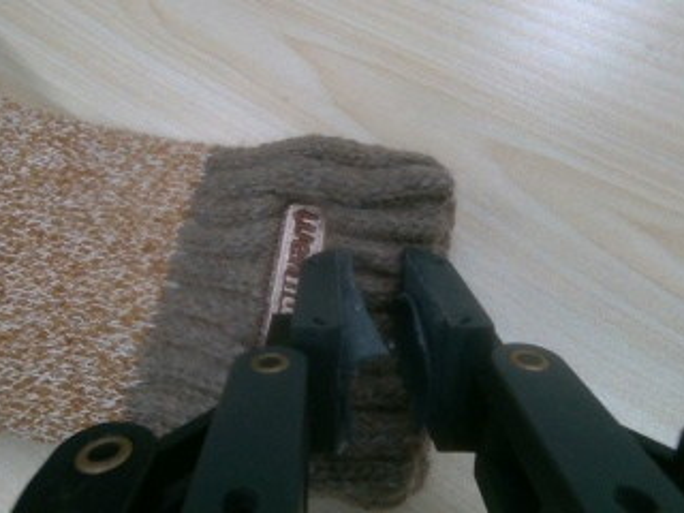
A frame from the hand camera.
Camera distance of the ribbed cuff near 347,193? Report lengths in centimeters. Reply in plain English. The distance between the lens and the ribbed cuff near 347,193 is 11.8cm.
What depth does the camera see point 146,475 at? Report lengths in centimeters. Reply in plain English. From the viewpoint of this photo, point 146,475 is 5.3cm away.
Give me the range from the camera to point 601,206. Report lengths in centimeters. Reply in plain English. Point 601,206 appears at a camera distance of 14.4cm.
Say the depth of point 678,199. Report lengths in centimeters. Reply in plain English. The camera is separated from point 678,199 by 14.3cm.
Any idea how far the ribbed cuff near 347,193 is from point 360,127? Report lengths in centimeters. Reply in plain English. The direct distance between the ribbed cuff near 347,193 and point 360,127 works out to 4.9cm.
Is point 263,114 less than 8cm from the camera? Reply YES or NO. NO
